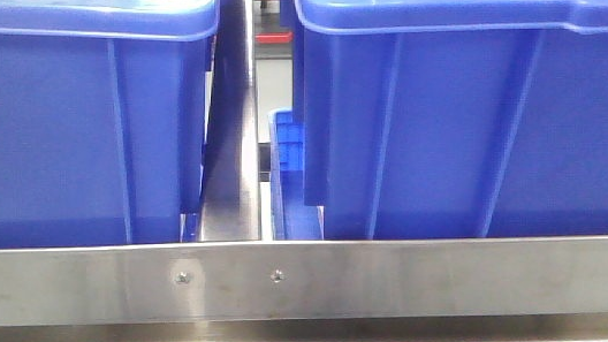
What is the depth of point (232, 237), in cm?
33.8
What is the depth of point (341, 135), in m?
0.305
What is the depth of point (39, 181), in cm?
31.9
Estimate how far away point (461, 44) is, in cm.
27.8
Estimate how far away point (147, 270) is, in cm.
33.9
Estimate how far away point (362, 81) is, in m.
0.285
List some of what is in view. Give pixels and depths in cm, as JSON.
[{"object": "steel shelf front rail", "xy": [211, 298], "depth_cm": 35.5}, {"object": "upper blue bin", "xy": [463, 23], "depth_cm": 25.5}, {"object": "upper blue bin", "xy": [55, 19], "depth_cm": 25.0}, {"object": "steel center divider rail", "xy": [230, 210], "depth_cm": 35.8}]
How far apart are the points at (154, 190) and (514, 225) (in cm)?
21.7
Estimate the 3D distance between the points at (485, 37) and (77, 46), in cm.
19.9
